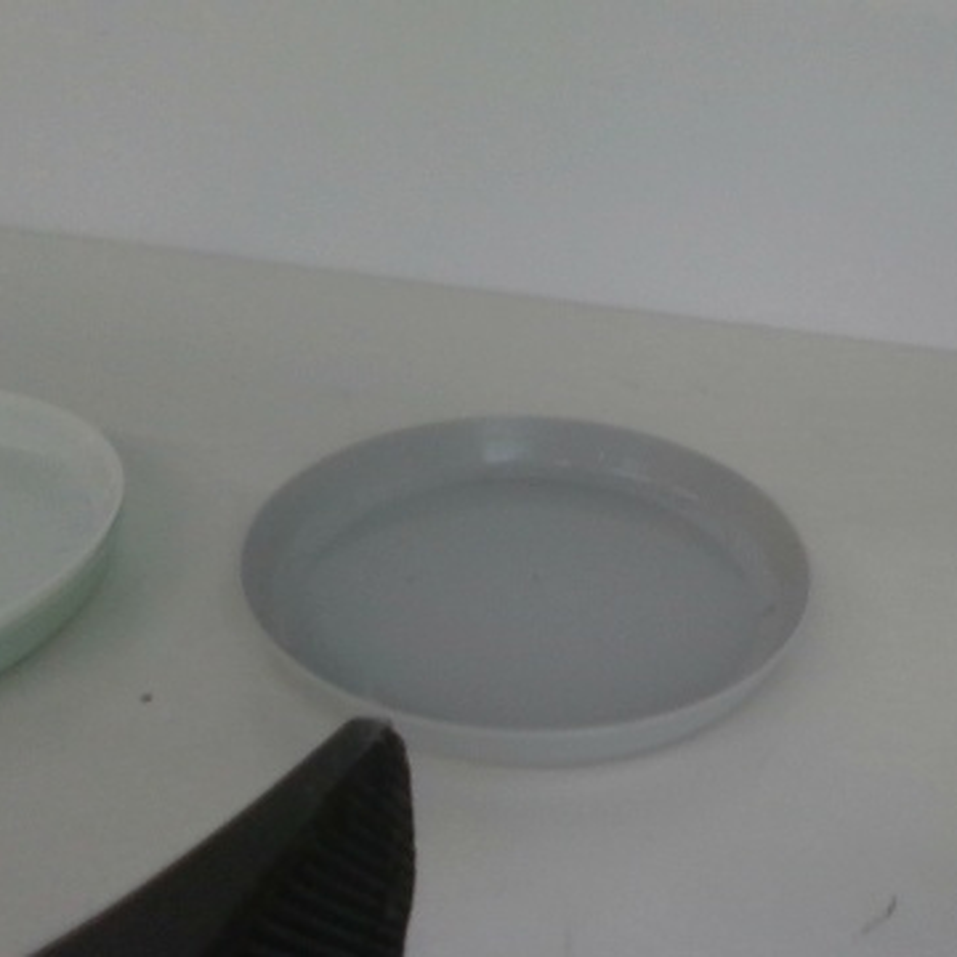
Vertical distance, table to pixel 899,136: 103 mm.
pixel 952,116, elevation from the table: 116 mm.
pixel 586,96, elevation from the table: 103 mm.
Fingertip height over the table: 160 mm.
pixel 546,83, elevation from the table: 107 mm.
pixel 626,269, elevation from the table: 18 mm.
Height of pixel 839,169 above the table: 84 mm.
